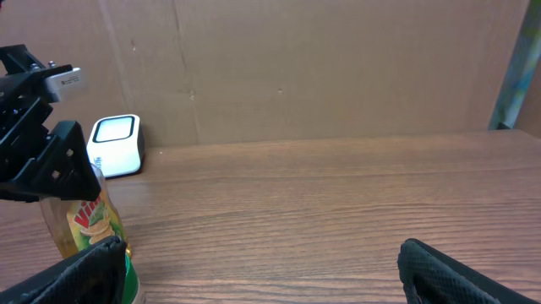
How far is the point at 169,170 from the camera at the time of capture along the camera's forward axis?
1.773 ft

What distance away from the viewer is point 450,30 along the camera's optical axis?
53.1cm

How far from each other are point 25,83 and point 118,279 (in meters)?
0.23

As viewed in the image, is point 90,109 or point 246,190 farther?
point 90,109

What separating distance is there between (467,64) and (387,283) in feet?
1.66

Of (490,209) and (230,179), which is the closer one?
(490,209)

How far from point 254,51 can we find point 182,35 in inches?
5.82

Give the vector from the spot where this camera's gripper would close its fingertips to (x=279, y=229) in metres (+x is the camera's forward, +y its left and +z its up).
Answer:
(0.275, -0.015, -0.071)

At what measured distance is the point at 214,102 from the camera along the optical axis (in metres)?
0.60

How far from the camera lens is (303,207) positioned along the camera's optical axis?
409 millimetres

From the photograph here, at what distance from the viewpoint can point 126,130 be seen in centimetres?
53.6

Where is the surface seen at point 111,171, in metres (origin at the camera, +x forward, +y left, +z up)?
(0.513, 0.295, -0.039)

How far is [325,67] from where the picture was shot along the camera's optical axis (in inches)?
22.28

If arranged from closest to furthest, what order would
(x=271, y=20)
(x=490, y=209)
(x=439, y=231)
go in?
(x=439, y=231) → (x=490, y=209) → (x=271, y=20)

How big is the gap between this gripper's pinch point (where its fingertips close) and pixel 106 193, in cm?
23.9

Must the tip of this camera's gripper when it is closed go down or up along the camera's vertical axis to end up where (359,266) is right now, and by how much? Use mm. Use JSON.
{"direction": "down", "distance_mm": 95}

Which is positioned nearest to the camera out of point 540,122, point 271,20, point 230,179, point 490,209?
point 490,209

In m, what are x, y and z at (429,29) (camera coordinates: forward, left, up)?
(0.530, -0.316, 0.238)

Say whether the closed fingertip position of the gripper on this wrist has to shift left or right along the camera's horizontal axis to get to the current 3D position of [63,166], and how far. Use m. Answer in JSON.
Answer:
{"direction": "left", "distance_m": 0.169}

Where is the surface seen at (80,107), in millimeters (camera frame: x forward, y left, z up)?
(615, 424, 98)

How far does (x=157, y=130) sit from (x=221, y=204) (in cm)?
30.8

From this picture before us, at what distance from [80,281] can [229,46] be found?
54.1 cm

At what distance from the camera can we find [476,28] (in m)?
0.53

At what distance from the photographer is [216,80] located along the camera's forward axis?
582mm

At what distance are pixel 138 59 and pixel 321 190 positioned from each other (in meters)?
0.45

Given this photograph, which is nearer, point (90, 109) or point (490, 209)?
point (490, 209)

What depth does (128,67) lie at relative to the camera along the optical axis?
57.2cm
